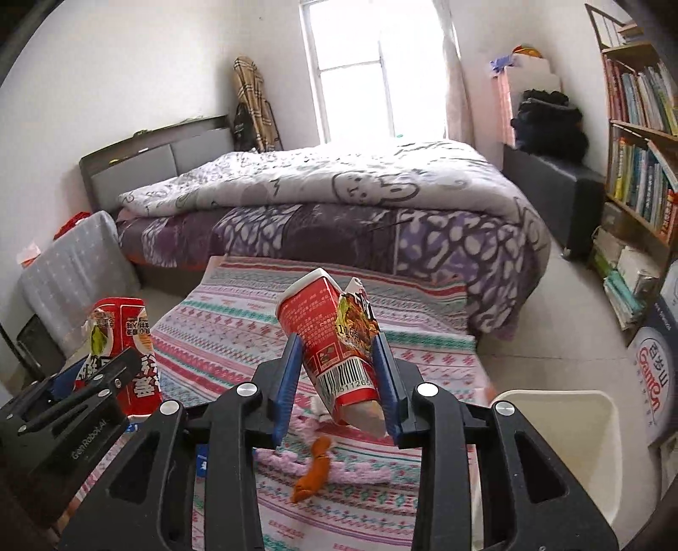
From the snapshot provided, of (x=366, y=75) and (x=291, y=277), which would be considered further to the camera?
(x=366, y=75)

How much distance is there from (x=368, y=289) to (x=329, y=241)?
149mm

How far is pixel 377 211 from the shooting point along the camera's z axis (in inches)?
21.95

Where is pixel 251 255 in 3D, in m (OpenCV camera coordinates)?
(-0.230, -0.058, 0.657)

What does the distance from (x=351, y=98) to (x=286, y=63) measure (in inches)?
33.22

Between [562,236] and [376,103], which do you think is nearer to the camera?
[562,236]

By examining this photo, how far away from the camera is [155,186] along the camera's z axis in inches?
51.39

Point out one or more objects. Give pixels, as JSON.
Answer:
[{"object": "round blue-and-white sign", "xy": [651, 377]}]

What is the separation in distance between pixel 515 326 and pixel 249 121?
2640 millimetres

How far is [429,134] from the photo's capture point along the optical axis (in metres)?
2.13

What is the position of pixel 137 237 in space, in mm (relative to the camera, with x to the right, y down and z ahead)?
(-966, -190, 964)

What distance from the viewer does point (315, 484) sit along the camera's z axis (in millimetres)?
193

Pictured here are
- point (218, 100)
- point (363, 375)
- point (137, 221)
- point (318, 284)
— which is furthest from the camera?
point (218, 100)

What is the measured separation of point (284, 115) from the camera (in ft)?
7.93

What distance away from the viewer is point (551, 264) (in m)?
0.87

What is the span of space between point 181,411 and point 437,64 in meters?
2.73

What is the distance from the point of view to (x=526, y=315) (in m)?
0.68

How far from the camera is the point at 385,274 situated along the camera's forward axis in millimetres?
527
